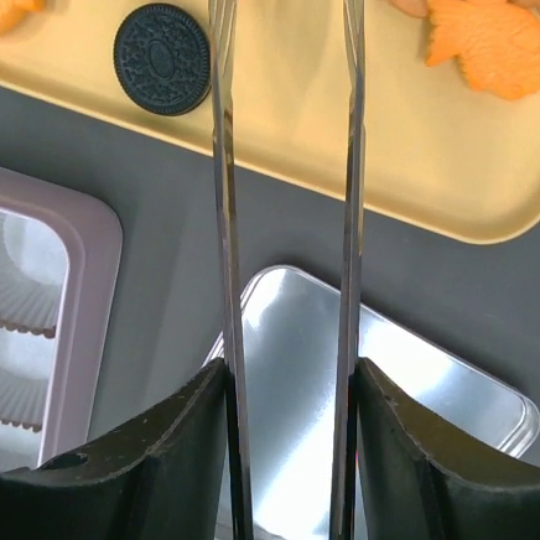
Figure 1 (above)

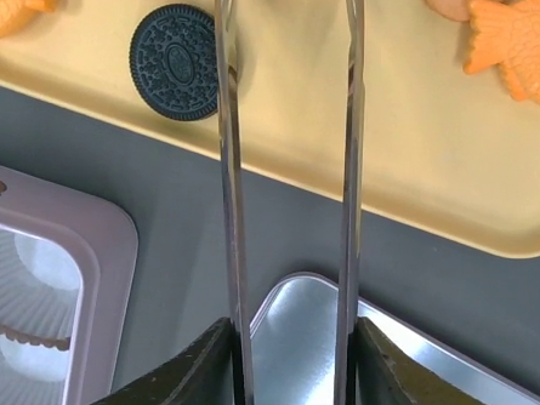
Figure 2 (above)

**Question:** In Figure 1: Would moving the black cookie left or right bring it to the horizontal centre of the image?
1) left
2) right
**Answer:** 2) right

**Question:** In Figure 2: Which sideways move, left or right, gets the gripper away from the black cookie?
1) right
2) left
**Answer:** 1) right

